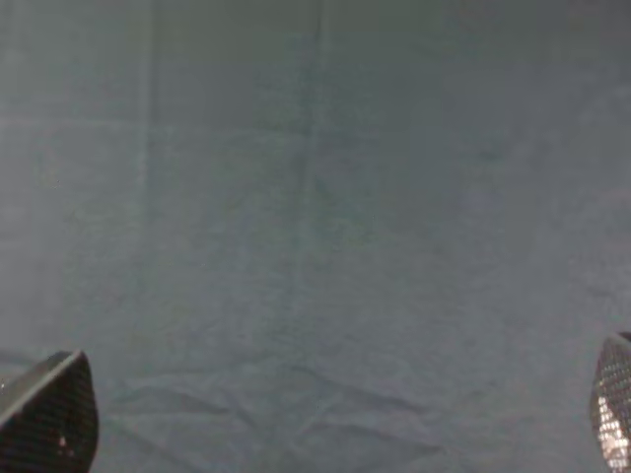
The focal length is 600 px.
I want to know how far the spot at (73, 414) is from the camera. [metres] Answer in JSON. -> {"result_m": 0.096}
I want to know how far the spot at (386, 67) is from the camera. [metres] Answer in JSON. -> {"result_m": 0.400}
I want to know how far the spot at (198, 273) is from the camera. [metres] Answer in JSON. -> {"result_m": 0.353}
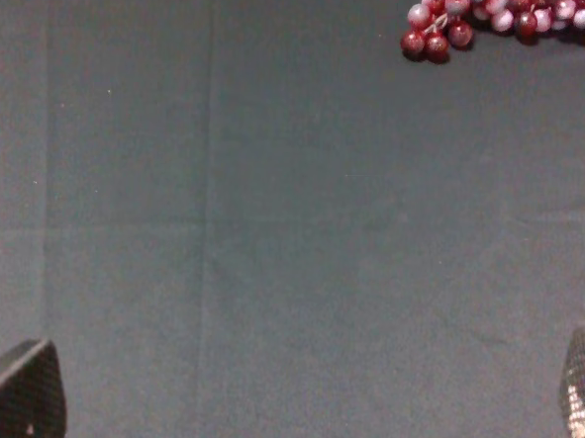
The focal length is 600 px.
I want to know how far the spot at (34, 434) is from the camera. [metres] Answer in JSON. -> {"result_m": 0.084}
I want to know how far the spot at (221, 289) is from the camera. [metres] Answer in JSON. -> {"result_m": 0.376}
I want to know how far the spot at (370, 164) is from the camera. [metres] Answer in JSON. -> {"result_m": 0.432}
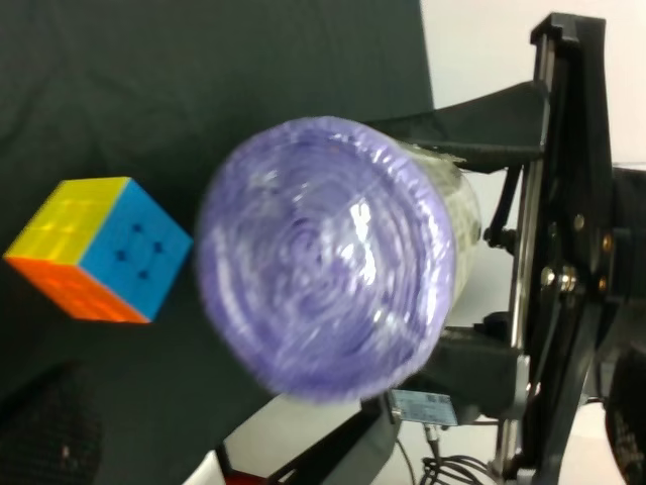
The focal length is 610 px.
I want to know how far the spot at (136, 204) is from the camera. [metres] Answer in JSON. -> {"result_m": 0.313}
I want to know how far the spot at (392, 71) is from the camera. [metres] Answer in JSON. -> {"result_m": 0.648}
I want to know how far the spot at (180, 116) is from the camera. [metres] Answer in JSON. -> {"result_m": 0.395}
